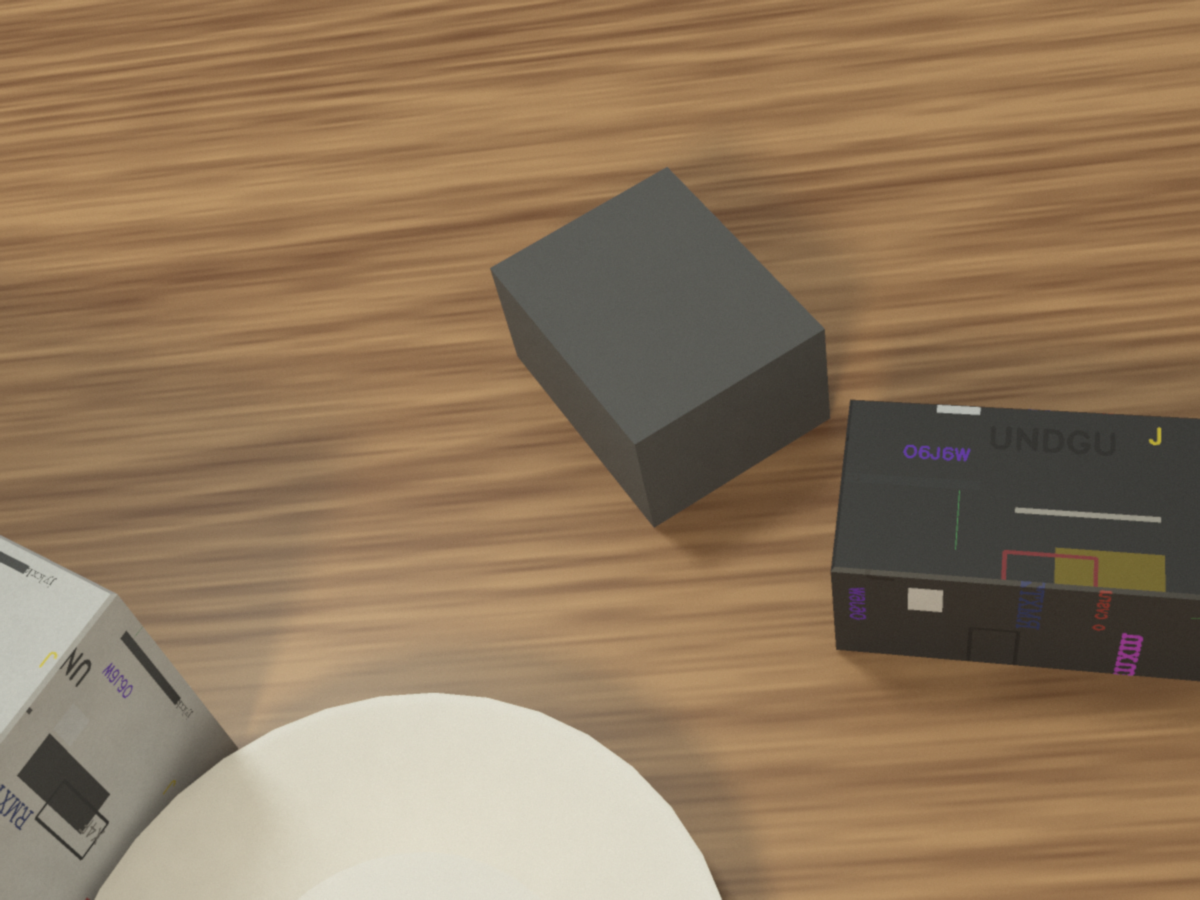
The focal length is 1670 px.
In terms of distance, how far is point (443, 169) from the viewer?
1.588 ft

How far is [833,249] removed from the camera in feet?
1.46

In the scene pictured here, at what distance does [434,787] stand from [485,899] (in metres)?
0.03

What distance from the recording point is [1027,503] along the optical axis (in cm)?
35.0

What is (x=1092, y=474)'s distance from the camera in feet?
1.16

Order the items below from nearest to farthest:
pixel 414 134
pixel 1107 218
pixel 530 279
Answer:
pixel 530 279 < pixel 1107 218 < pixel 414 134

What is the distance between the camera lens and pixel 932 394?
1.359ft

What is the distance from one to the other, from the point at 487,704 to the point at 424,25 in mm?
247

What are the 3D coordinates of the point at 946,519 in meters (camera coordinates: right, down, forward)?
(0.073, 0.015, 0.351)

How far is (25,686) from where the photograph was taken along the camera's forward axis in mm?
317

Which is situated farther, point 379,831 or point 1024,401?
point 1024,401

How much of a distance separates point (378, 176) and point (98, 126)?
0.322 feet

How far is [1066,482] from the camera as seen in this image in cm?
35.2

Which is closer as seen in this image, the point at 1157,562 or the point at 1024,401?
the point at 1157,562

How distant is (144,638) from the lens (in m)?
0.34

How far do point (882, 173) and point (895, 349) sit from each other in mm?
61

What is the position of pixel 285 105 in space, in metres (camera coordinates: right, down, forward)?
(-0.096, -0.105, 0.510)
